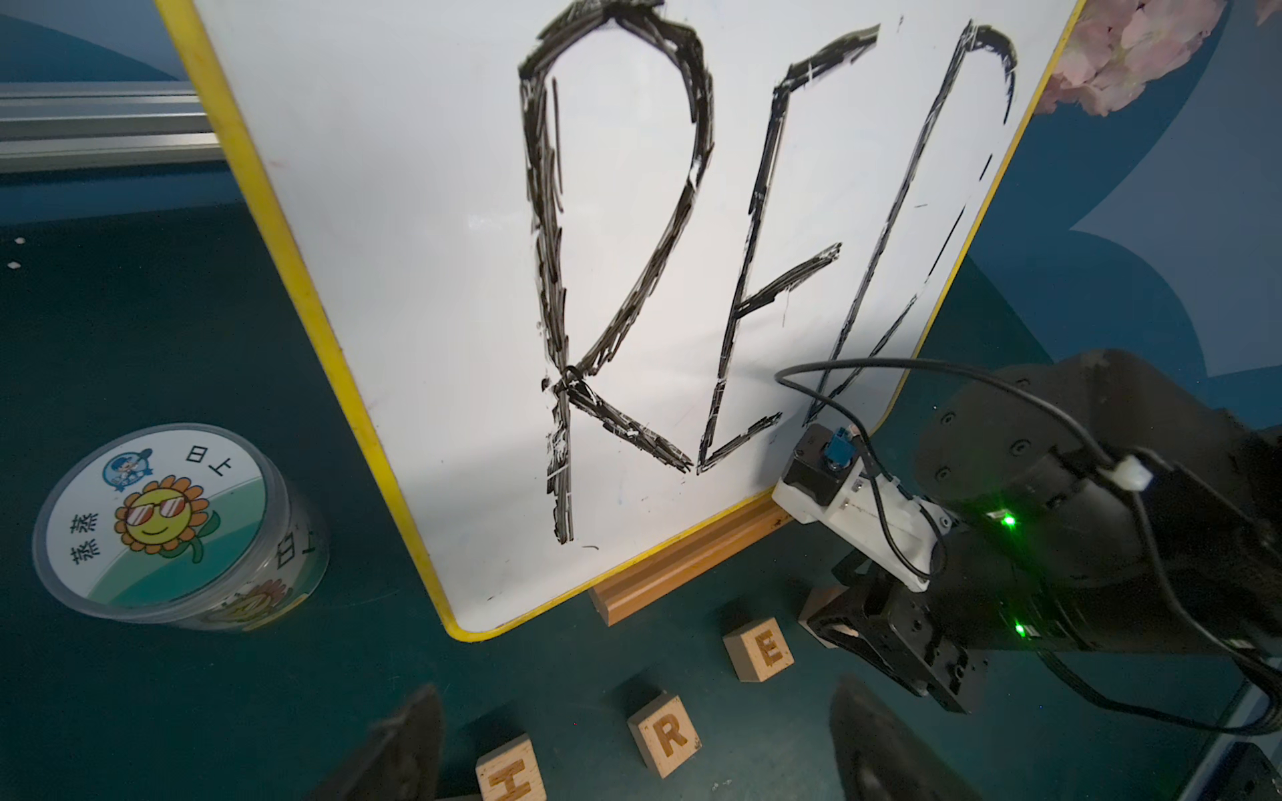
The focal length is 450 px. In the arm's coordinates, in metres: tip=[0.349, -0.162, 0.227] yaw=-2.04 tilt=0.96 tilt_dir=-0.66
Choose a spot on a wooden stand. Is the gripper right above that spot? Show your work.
Wooden stand: pixel (638, 585)
Spot straight below the gripper: (544, 683)
Gap right in the image ≈ 0.045 m
Gap up in the image ≈ 0.046 m
Image right, in the arm's axes = (cos(yaw), sin(yaw)) = (cos(-2.04), sin(-2.04)) = (-0.452, -0.892)
Image up, in the arm's axes = (-sin(yaw), cos(yaw)) = (0.892, -0.452)
Move = gap right * image right + gap up * image up = 0.045 * (-0.452, -0.892) + 0.046 * (0.892, -0.452) = (0.021, -0.061) m
Goal = tip + move = (0.349, -0.162) + (0.021, -0.061) = (0.370, -0.223) m
Distance to move = sqrt(0.021^2 + (-0.061)^2) = 0.065 m
Lined up (within 0.02 m)? 0.065 >= 0.02, so no
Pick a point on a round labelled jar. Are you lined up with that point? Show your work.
Round labelled jar: pixel (180, 535)
Spot straight below the gripper: (544, 683)
Gap right in the image ≈ -0.168 m
Gap up in the image ≈ 0.054 m
Image right, in the arm's axes = (cos(yaw), sin(yaw)) = (cos(-2.04), sin(-2.04)) = (-0.452, -0.892)
Image up, in the arm's axes = (-sin(yaw), cos(yaw)) = (0.892, -0.452)
Move = gap right * image right + gap up * image up = -0.168 * (-0.452, -0.892) + 0.054 * (0.892, -0.452) = (0.124, 0.125) m
Goal = tip + move = (0.349, -0.162) + (0.124, 0.125) = (0.473, -0.037) m
Distance to move = sqrt(0.124^2 + 0.125^2) = 0.176 m
Lined up (within 0.02 m)? 0.176 >= 0.02, so no
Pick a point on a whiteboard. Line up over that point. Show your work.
Whiteboard: pixel (607, 207)
Spot straight below the gripper: (544, 683)
Gap right in the image ≈ -0.011 m, ignoring height (the point only appears right of the landing spot because of the viewpoint)
Gap up in the image ≈ 0.127 m
Image right, in the arm's axes = (cos(yaw), sin(yaw)) = (cos(-2.04), sin(-2.04)) = (-0.452, -0.892)
Image up, in the arm's axes = (-sin(yaw), cos(yaw)) = (0.892, -0.452)
Move = gap right * image right + gap up * image up = -0.011 * (-0.452, -0.892) + 0.127 * (0.892, -0.452) = (0.118, -0.048) m
Goal = tip + move = (0.349, -0.162) + (0.118, -0.048) = (0.467, -0.210) m
Distance to move = sqrt(0.118^2 + (-0.048)^2) = 0.127 m
Already lined up (within 0.02 m)? 0.127 >= 0.02, so no
